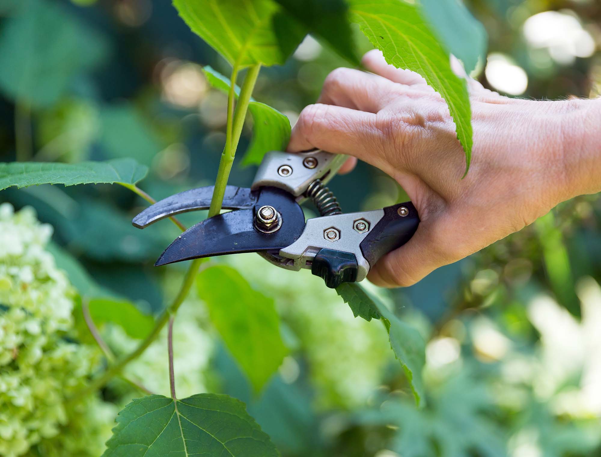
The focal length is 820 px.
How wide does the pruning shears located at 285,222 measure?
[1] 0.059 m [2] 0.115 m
1
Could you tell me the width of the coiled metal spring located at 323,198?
0.011 m
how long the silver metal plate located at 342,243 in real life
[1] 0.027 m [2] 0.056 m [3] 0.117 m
2
